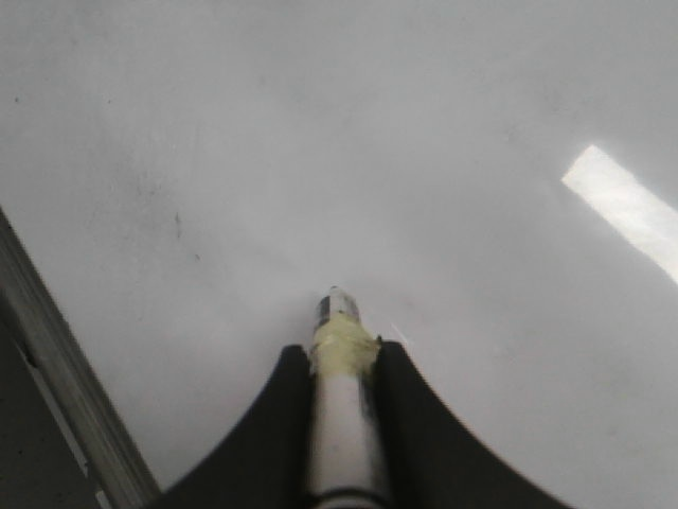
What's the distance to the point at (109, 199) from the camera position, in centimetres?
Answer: Approximately 25.7 centimetres.
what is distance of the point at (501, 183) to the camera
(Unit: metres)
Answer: Somewhere near 0.219 metres.
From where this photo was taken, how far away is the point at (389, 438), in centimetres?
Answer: Approximately 8.7 centimetres.
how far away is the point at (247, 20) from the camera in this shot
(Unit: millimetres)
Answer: Around 263 millimetres.
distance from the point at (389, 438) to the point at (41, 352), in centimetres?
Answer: Close to 21.6 centimetres.
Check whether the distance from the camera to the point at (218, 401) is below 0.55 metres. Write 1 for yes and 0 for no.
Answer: 1
